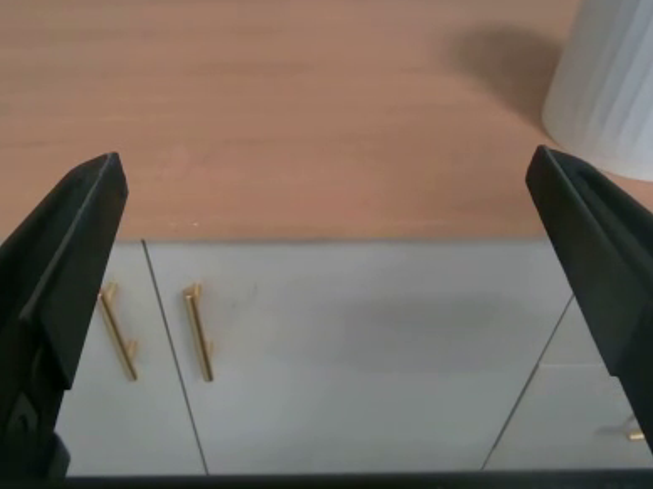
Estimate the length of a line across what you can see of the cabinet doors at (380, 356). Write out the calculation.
Physical size ≈ 38.5 cm
Endpoints: (178, 358), (538, 355)
Size in pixels = sqrt((538 - 178)^2 + (358 - 355)^2) = 360 px
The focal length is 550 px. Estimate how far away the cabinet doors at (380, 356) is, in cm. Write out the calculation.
Depth = focal length * physical size / size in pixels = 550 * 38.5 / 360 = 58.8 cm
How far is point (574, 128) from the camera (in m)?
0.474
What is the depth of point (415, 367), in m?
0.592
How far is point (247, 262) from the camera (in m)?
0.458
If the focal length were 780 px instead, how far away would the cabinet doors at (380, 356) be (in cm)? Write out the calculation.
Depth = focal length * physical size / size in pixels = 780 * 38.5 / 360 = 83.4 cm
